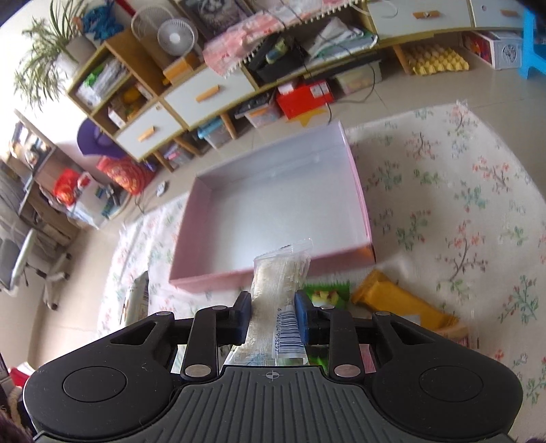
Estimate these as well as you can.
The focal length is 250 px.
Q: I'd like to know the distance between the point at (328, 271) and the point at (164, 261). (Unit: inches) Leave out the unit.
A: 11.0
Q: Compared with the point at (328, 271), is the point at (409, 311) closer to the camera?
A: Yes
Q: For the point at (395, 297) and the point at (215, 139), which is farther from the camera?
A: point at (215, 139)
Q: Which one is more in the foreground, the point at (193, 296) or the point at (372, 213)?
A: point at (372, 213)
